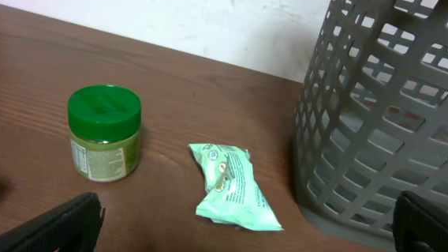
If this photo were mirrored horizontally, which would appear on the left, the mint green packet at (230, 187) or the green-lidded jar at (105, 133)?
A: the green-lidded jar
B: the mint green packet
B
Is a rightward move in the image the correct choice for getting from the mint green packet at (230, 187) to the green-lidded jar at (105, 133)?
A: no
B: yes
A
